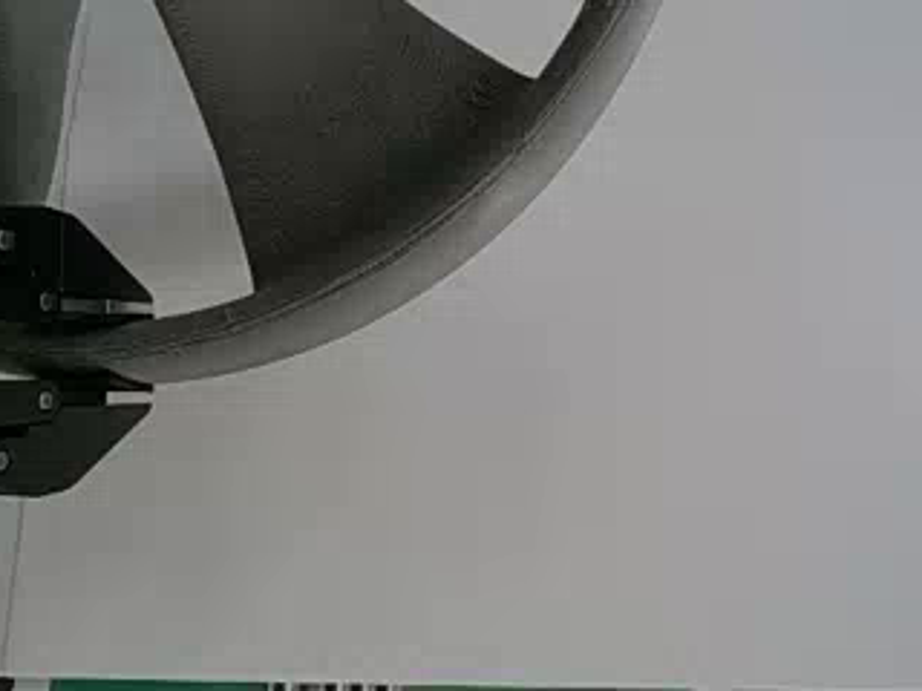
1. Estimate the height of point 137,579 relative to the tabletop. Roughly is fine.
0 inches
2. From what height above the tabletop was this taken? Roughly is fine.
15 inches
